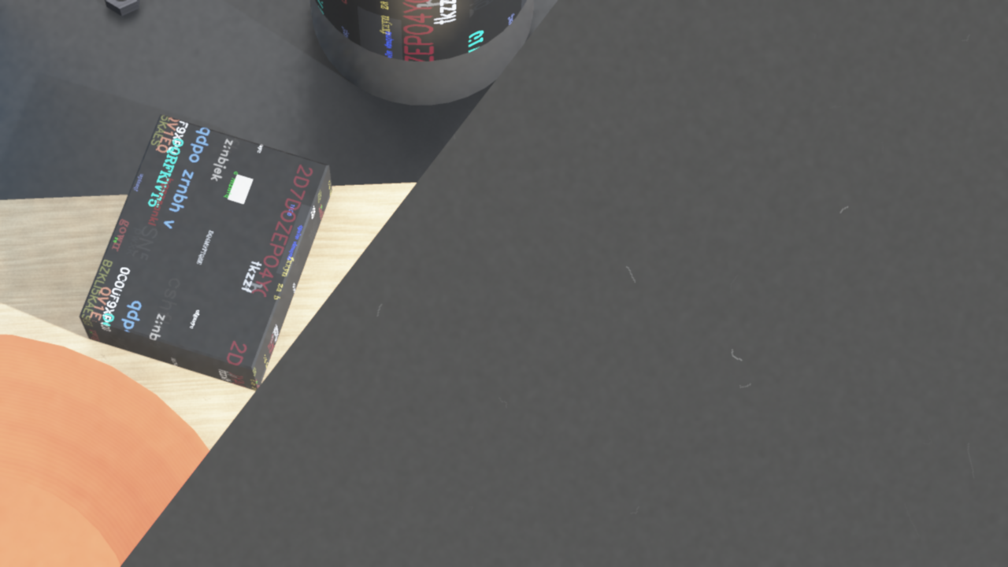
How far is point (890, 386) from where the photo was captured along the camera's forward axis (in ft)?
1.20

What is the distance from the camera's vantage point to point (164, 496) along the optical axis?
0.86 meters

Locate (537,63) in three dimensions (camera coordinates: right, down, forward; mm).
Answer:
(5, -35, 383)

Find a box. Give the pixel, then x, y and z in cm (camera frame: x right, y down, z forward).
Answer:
[207,252], at (-10.9, -1.1, 87.9)

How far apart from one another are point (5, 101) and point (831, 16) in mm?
595

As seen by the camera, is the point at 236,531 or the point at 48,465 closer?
the point at 236,531

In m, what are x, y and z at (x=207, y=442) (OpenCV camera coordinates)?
(-0.109, 0.059, 0.883)

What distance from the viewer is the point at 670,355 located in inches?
14.44

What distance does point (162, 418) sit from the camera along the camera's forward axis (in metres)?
0.86

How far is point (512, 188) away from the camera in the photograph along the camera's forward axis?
1.233 ft

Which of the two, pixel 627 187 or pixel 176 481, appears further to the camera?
pixel 176 481

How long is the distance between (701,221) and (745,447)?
0.04 m

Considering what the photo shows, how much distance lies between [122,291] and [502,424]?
0.53 meters

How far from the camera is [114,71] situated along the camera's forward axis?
3.063 ft

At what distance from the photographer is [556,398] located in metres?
0.36

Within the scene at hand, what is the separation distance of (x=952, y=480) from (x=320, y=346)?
0.321ft

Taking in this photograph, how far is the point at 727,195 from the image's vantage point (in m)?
0.38
